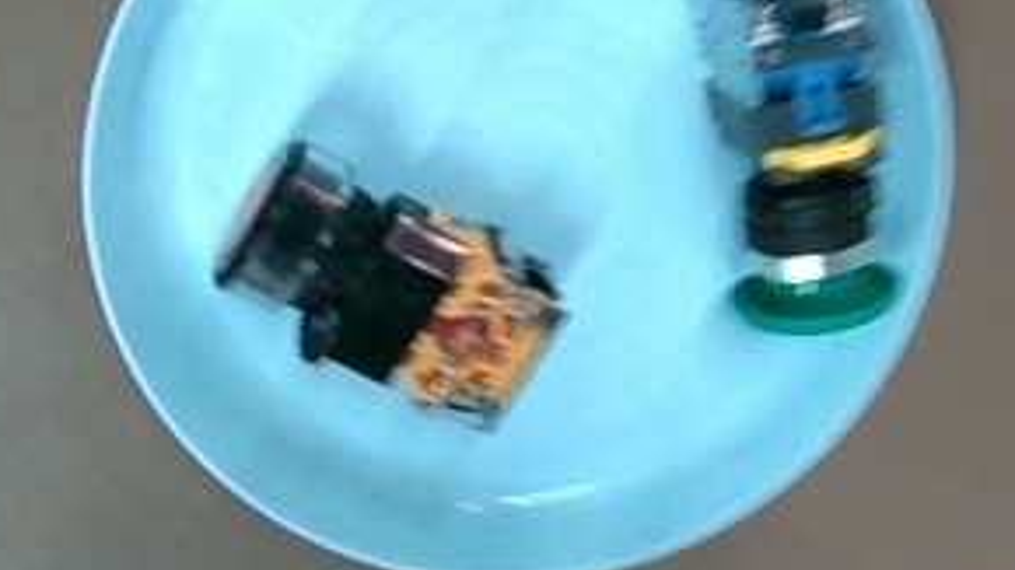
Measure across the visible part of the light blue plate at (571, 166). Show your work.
Actual size ≈ 18.3 cm
Edge pixels: (85, 166), (950, 166)
Size in pixels = 950 − 85 = 865 px
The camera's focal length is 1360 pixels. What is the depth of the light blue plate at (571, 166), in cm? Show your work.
Distance = focal length × actual size ÷ size in pixels = 1360 × 18.3 ÷ 865 = 28.8 cm
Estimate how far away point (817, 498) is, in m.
0.338
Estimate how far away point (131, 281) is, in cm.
28.3
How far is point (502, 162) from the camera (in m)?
0.304
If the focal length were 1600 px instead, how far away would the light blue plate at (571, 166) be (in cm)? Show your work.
Distance = focal length × actual size ÷ size in pixels = 1600 × 18.3 ÷ 865 = 33.8 cm
